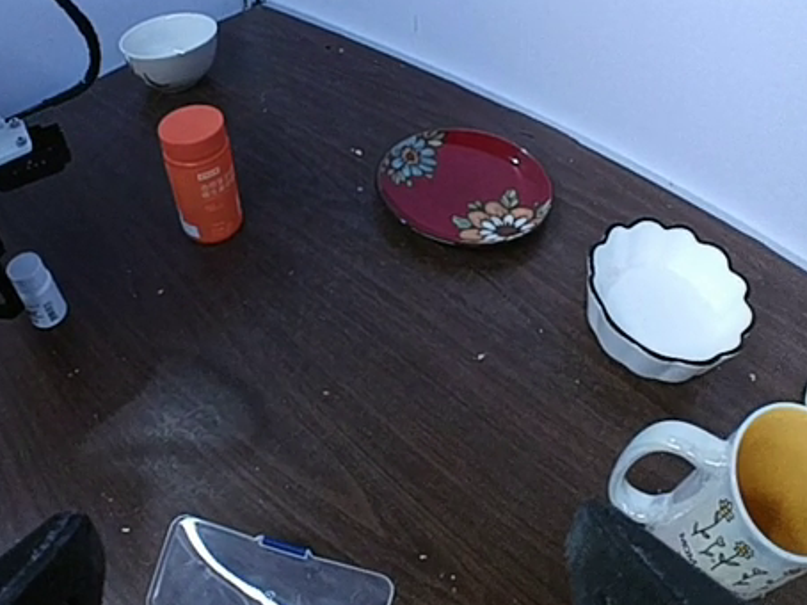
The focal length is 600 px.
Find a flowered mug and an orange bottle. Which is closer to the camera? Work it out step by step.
Flowered mug: pixel (768, 508), depth ≈ 26.3 cm
Orange bottle: pixel (192, 134), depth ≈ 43.8 cm
Depths: 26.3 < 43.8
Closer: flowered mug
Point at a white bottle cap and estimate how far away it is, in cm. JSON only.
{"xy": [45, 305], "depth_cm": 42.9}
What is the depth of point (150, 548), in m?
0.32
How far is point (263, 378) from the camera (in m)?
0.41
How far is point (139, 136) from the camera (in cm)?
62.7
